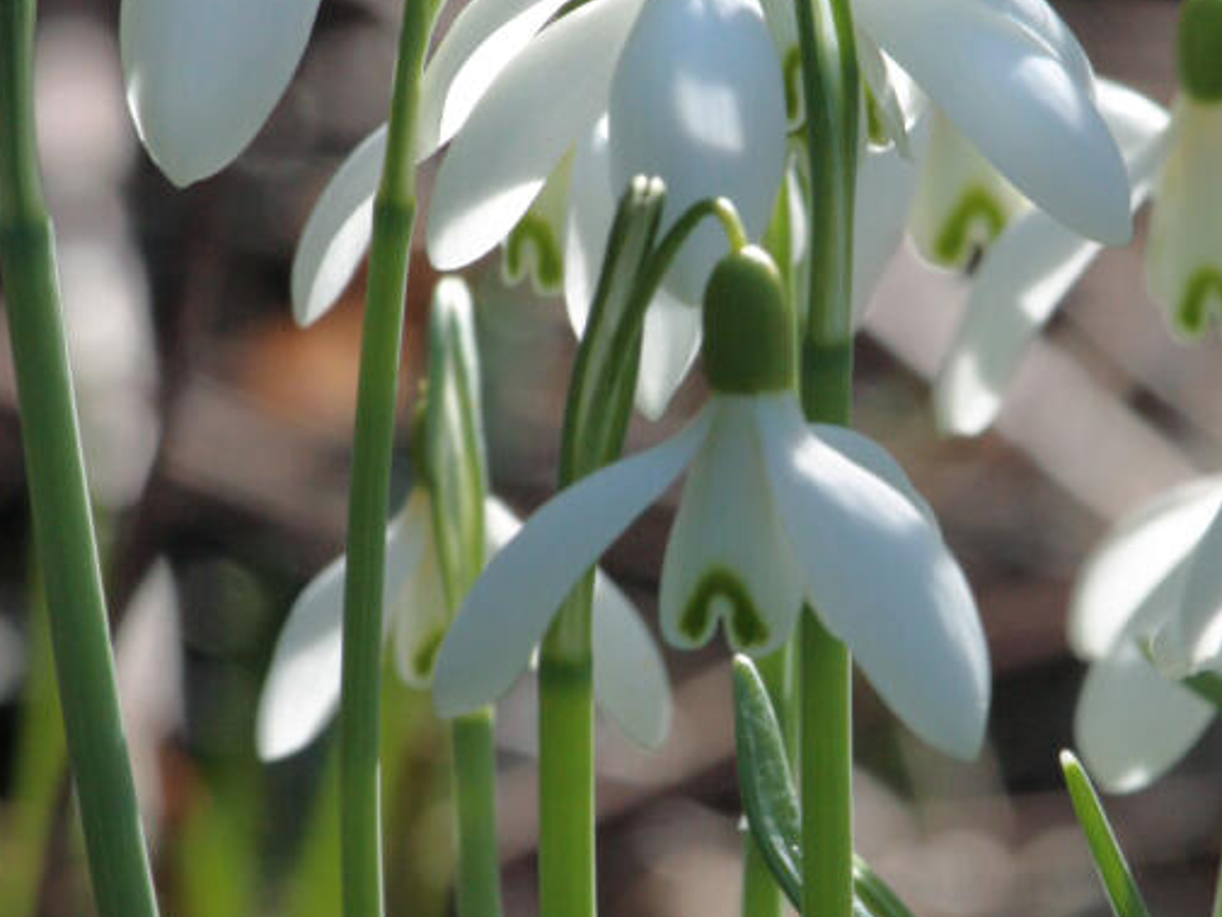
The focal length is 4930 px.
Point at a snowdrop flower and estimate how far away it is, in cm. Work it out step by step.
Location: (719, 76)
Edges: (349, 158), (1056, 18)
Size in pixels = sqrt((1056 - 349)^2 + (158 - 18)^2) = 721 px
True size: about 2.9 cm
Depth = focal length * true size / size in pixels = 4930 * 2.9 / 721 = 19.8 cm
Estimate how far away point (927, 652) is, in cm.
18.9
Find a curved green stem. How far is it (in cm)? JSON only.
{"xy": [66, 473], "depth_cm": 19.8}
